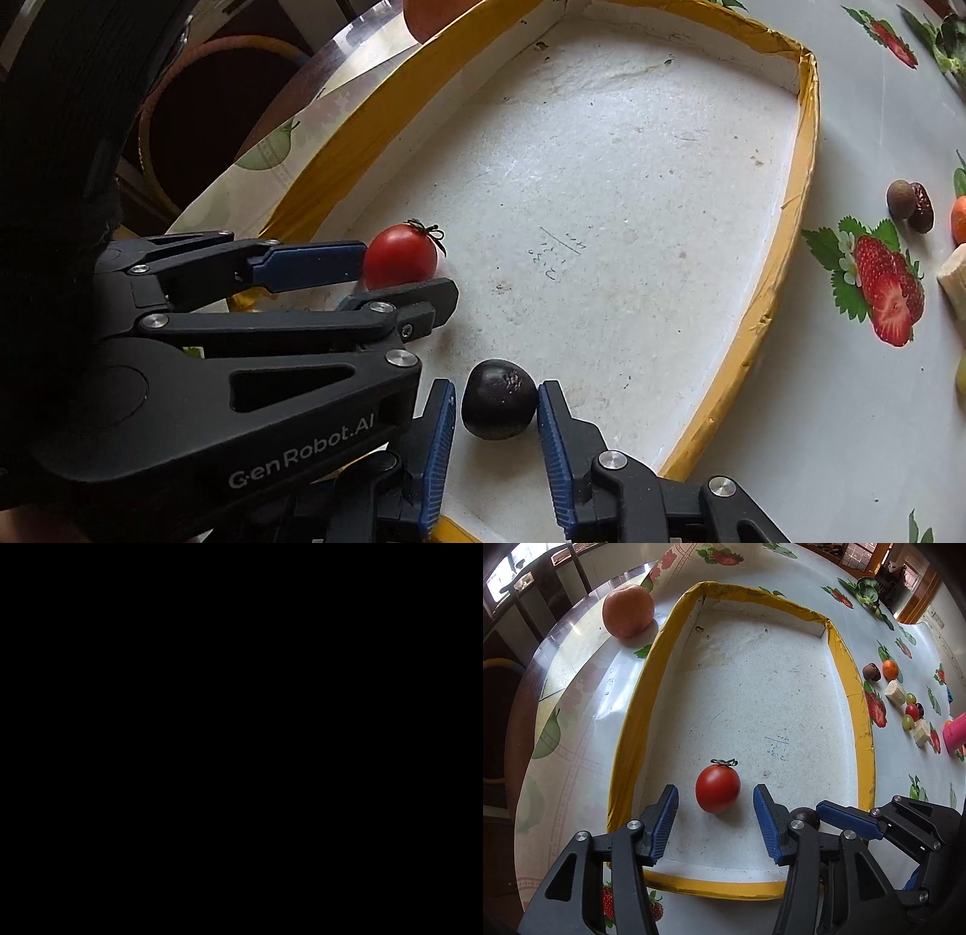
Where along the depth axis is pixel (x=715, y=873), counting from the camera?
10.7 centimetres.

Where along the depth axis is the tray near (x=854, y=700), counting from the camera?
14.5 centimetres.

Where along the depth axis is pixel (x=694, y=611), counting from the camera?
18.1 centimetres.

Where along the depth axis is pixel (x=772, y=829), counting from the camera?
7.6 centimetres.

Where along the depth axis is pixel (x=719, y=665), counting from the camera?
17.5 centimetres.

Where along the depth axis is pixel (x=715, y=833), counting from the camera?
12.4 centimetres.

